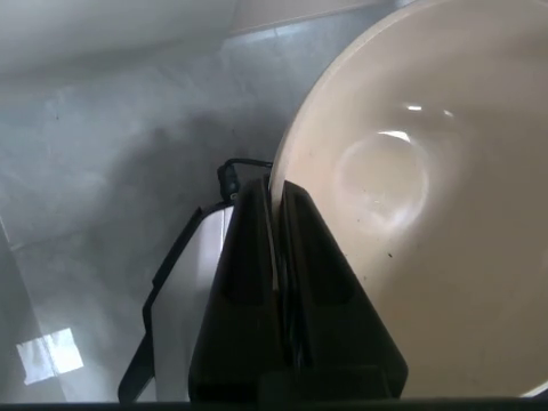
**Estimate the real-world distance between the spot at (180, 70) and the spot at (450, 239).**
58.8 cm

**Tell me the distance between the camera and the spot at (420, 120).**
16.1 cm

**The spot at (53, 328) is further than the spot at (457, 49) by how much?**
51.8 cm

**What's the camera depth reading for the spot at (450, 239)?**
17.1 cm

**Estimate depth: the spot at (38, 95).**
56.0 cm

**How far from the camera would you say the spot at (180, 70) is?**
64.4 cm

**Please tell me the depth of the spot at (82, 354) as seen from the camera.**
68.8 cm

